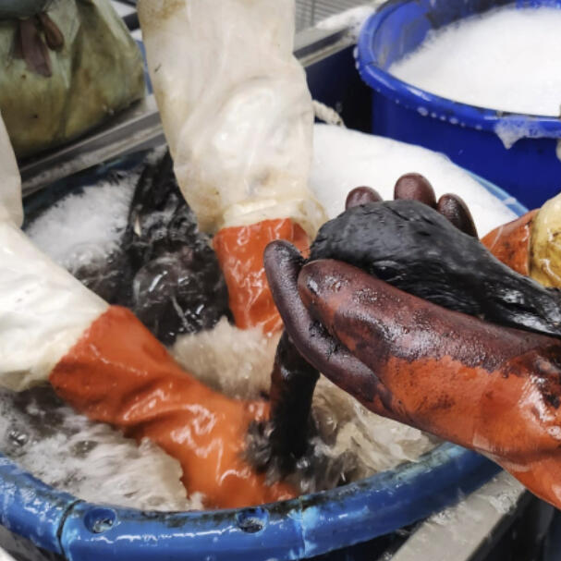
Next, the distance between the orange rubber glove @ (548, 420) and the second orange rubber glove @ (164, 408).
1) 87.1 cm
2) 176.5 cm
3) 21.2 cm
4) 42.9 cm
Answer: 4
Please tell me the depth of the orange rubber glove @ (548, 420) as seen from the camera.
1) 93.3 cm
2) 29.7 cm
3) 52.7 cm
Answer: 3
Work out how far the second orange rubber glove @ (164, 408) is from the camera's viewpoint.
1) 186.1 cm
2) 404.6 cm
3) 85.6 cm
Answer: 3
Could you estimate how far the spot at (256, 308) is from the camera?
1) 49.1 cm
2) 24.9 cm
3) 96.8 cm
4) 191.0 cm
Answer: 3
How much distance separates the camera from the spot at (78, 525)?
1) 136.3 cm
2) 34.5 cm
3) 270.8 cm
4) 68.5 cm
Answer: 4
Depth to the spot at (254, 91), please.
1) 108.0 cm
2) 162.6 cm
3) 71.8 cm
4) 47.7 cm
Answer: 1
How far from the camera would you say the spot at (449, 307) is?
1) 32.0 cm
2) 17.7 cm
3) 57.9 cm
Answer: 3
